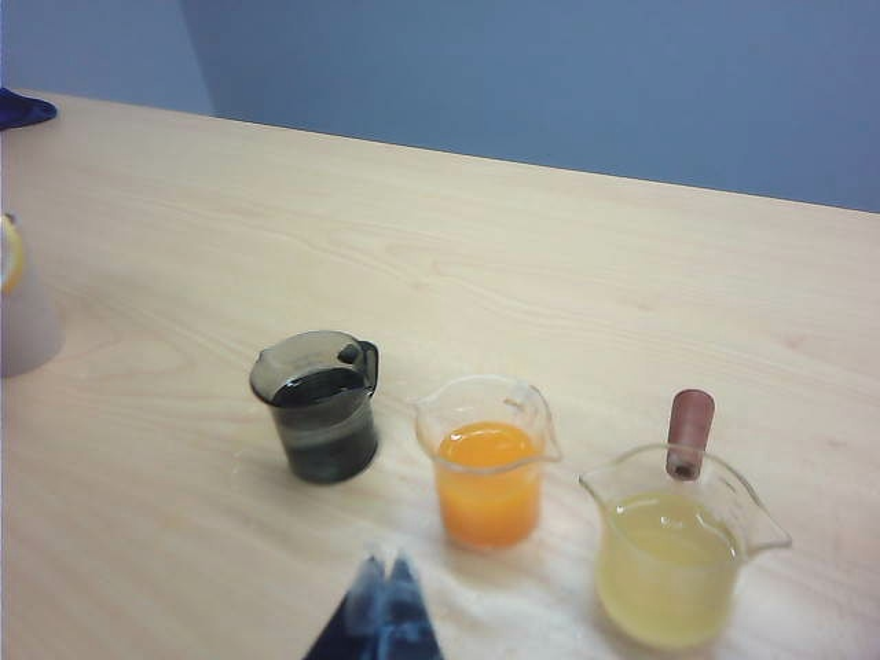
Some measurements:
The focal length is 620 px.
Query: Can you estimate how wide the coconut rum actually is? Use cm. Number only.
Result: 4.7
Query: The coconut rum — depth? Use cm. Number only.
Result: 30.9
